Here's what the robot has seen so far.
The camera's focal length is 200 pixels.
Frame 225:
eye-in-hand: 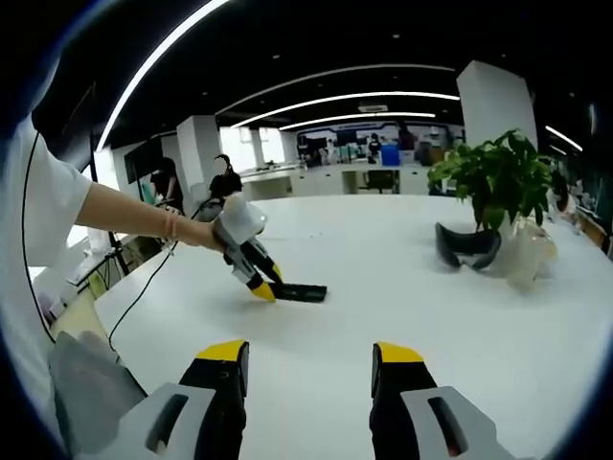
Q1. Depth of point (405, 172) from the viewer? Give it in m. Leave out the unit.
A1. 2.21

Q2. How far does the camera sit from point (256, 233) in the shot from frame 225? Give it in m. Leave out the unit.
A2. 0.32

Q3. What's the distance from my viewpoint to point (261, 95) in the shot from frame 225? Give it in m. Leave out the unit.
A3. 3.05

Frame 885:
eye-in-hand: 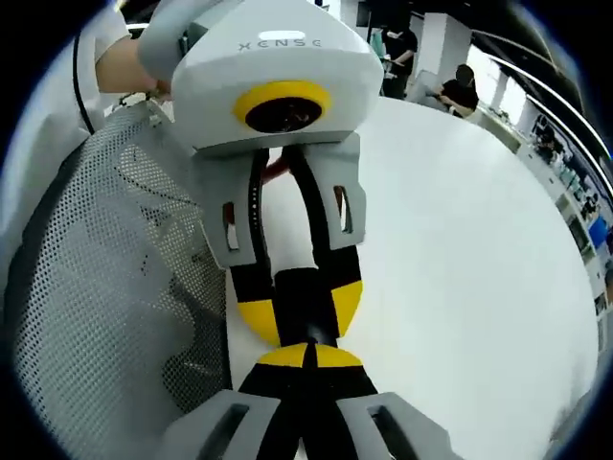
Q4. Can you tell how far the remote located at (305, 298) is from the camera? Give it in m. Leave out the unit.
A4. 0.15

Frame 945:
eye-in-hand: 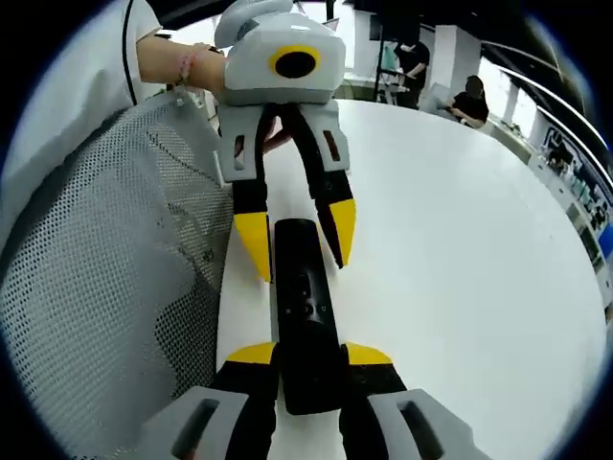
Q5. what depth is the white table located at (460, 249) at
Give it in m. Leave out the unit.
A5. 0.17

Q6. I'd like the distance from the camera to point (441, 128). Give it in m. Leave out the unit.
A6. 0.46

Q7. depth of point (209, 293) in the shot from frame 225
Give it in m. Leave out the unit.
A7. 0.43

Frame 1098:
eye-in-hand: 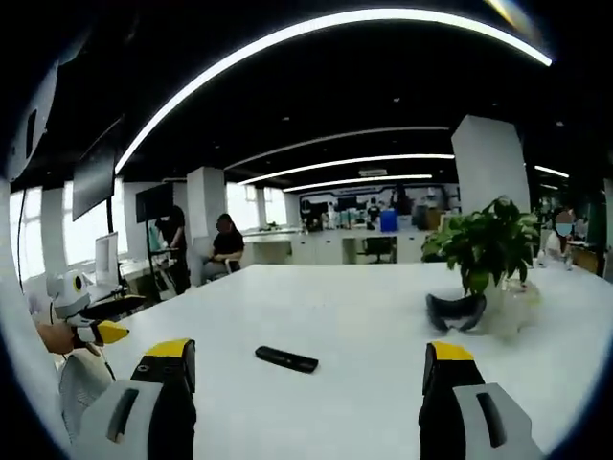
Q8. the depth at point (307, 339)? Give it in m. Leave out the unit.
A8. 0.47

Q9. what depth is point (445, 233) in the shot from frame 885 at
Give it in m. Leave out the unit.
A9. 0.21

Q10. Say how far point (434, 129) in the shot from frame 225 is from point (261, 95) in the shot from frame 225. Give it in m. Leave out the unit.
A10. 4.06

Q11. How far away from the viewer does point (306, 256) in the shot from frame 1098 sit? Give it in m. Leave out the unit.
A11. 2.91

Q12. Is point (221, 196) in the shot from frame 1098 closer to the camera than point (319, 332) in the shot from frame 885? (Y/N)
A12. N

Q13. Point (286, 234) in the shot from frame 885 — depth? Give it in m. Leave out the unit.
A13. 0.20

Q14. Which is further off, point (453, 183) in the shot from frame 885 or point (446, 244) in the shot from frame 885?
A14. point (453, 183) in the shot from frame 885

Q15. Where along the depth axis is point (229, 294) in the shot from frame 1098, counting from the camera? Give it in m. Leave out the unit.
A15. 0.83

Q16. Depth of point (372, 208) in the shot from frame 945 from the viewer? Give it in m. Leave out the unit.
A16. 0.21

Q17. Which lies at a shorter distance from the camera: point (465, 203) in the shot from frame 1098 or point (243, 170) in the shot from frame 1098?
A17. point (465, 203) in the shot from frame 1098

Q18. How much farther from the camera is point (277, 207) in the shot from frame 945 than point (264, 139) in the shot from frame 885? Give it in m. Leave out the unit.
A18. 0.13

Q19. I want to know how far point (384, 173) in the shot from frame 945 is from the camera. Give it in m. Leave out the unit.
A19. 0.25

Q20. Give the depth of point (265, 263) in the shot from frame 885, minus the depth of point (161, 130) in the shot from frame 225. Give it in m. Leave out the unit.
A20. -2.58

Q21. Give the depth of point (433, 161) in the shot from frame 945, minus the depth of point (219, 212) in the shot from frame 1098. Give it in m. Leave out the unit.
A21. -3.37

